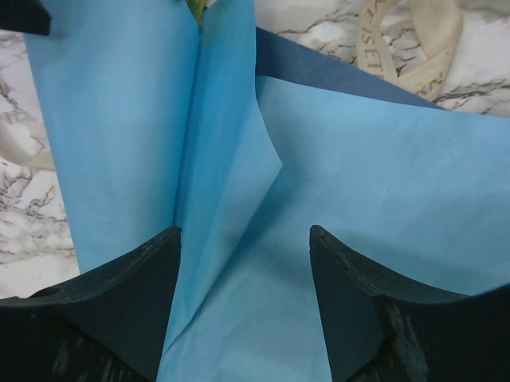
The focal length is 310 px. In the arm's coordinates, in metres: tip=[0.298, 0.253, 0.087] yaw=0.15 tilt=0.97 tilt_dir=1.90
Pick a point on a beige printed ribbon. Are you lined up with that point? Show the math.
Beige printed ribbon: at (438, 19)
Where the gripper would land if lowered straight down: (267, 230)
Offset right in the picture ≈ 0.109 m
Offset up in the picture ≈ 0.130 m
Picture right, in the arm's axes = (cos(yaw), sin(yaw)) = (cos(0.15), sin(0.15)) = (0.989, 0.149)
Picture up, in the arm's axes = (-sin(yaw), cos(yaw)) = (-0.149, 0.989)
Move = offset right × picture right + offset up × picture up = 0.109 × (0.989, 0.149) + 0.130 × (-0.149, 0.989) = (0.088, 0.145) m
Goal = tip + move = (0.298, 0.253) + (0.088, 0.145) = (0.386, 0.398) m
Distance to move = √(0.088² + 0.145²) = 0.170 m
Lined up (within 0.02 m)? 0.170 ≥ 0.02, so no
